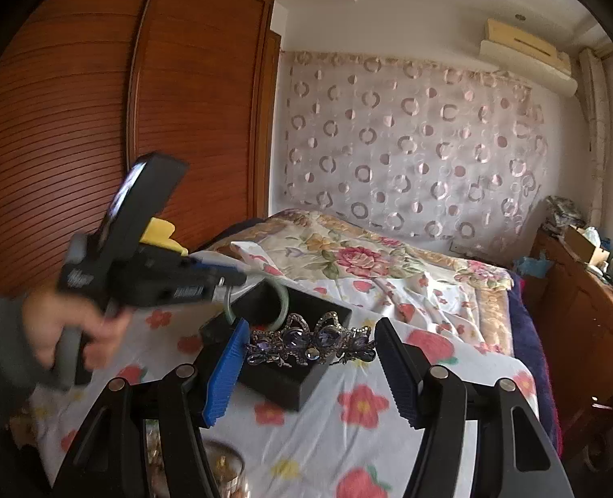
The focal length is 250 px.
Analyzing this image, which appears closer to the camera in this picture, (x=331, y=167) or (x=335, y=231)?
(x=335, y=231)

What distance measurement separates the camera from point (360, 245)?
1.249 meters

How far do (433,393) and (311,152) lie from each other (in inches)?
87.69

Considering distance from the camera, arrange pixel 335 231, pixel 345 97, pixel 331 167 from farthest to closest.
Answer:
pixel 331 167 > pixel 345 97 > pixel 335 231

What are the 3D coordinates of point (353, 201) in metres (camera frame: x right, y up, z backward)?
(0.403, 0.408, -2.103)

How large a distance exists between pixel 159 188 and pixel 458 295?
1070 millimetres

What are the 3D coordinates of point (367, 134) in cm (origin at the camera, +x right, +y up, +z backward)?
(48.4, 93.7, -182.8)

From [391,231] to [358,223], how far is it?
297 mm

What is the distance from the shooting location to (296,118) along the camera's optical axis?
2030 mm

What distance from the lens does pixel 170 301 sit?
145 mm

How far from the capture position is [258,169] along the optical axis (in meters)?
1.344

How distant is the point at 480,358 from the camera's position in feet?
0.888

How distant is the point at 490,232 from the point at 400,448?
2001 mm

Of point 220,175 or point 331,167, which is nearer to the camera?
point 220,175

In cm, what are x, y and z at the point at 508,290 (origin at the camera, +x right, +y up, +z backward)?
(95.6, -18.4, -88.0)

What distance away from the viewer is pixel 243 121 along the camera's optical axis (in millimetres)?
1136

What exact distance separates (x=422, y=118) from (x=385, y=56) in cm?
61.8

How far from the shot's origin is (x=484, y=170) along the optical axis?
1.471 m

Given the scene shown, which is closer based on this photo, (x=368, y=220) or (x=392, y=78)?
(x=392, y=78)

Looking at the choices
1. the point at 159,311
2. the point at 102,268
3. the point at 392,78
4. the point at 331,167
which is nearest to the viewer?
the point at 102,268

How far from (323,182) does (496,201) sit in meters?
1.497

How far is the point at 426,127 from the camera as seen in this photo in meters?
1.587

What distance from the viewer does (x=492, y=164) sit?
1.420 m
